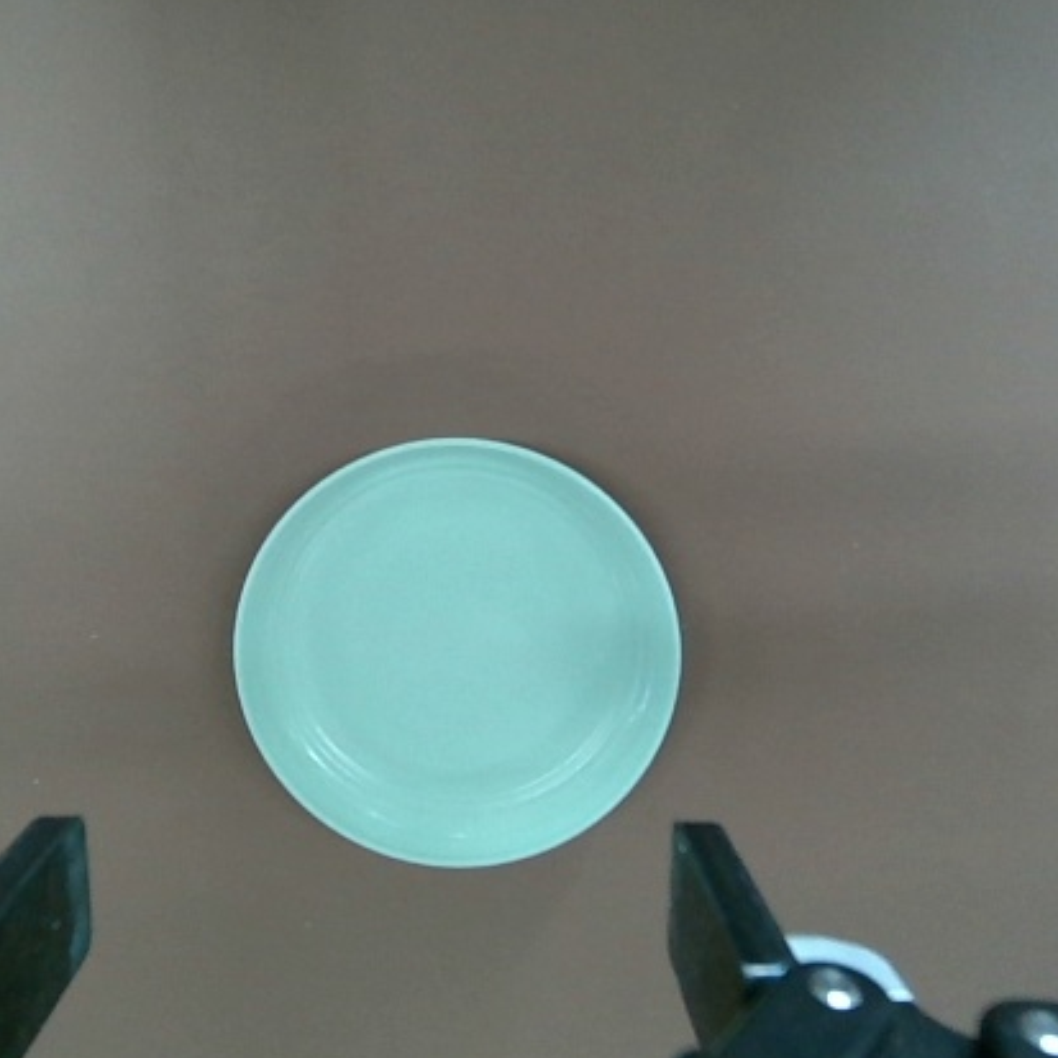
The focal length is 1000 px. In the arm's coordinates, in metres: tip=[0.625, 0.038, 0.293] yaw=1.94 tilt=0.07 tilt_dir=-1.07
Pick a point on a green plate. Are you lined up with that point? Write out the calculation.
Green plate: pixel (454, 646)
Going straight down, the gripper lands at: (467, 534)
Error right in the image ≈ -0.007 m
Error up in the image ≈ -0.053 m
Image right, in the arm's axes = (cos(yaw), sin(yaw)) = (cos(1.94), sin(1.94)) = (-0.361, 0.933)
Image up, in the arm's axes = (-sin(yaw), cos(yaw)) = (-0.933, -0.361)
Move = error right × image right + error up × image up = -0.007 × (-0.361, 0.933) + (-0.053) × (-0.933, -0.361) = (0.052, 0.013) m
Target = tip + move = (0.625, 0.038) + (0.052, 0.013) = (0.677, 0.051) m
Length of the move = √(0.052² + 0.013²) = 0.054 m
Lined up (within 0.02 m)? 0.054 ≥ 0.02, so no
